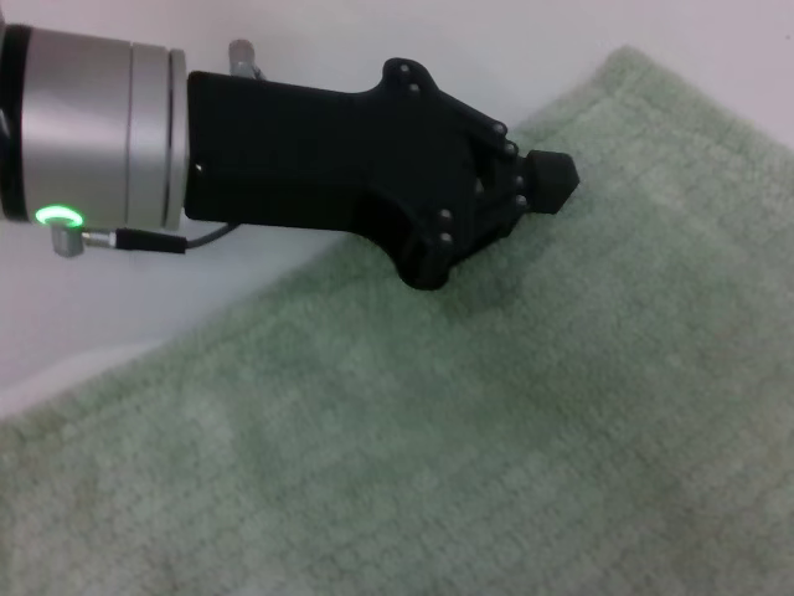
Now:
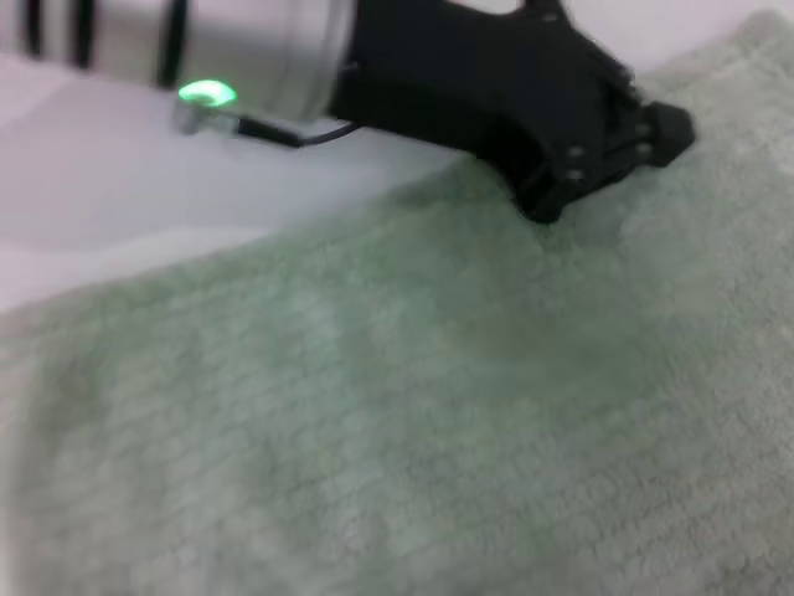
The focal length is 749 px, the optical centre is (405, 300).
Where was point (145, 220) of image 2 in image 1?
[36, 352]
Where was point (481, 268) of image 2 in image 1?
[370, 344]
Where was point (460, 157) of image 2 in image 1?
[340, 236]
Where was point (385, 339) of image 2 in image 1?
[279, 433]
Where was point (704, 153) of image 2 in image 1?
[579, 194]
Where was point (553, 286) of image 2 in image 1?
[442, 350]
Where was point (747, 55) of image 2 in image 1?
[611, 94]
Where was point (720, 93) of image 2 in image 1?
[585, 133]
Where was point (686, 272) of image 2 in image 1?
[570, 315]
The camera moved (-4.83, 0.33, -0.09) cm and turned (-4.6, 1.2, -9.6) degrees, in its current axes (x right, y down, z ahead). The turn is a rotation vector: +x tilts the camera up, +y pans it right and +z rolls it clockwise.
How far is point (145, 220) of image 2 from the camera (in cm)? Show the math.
In image 1: (36, 352)
Lens distortion: small
With the camera's turn undone = (36, 352) rotated by (4.6, -1.2, 9.6) degrees = (17, 228)
Shift in x = 17 - 145 = -128 px
Pixels from centre = 17 - 405 = -388 px
Depth = (focal length × move right - pixels from centre × move ahead) / shift = (749 × (-4.83) - (-388) × (-0.09)) / (-128) = (-3617.67 - 34.92) / (-128) = -3652.59 / (-128) = 28.5 cm
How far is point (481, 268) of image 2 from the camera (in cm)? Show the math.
In image 1: (370, 344)
Lens distortion: small
With the camera's turn undone = (370, 344) rotated by (4.6, -1.2, 9.6) degrees = (353, 276)
Shift in x = 353 - 481 = -128 px
Pixels from centre = 353 - 405 = -52 px
Depth = (focal length × move right - pixels from centre × move ahead) / shift = (749 × (-4.83) - (-52) × (-0.09)) / (-128) = (-3617.67 - 4.68) / (-128) = -3622.35 / (-128) = 28.3 cm
